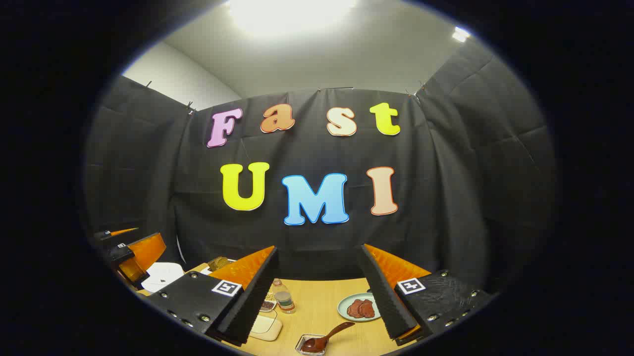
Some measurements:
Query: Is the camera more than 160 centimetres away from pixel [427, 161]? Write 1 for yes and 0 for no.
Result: 0
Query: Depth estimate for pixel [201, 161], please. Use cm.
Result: 86.5 centimetres
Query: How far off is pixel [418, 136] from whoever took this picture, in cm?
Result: 84.7 centimetres
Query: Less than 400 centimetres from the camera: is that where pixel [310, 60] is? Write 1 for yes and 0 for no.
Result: 1
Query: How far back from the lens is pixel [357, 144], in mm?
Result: 922 millimetres
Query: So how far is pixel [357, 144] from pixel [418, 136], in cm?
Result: 42.4 centimetres
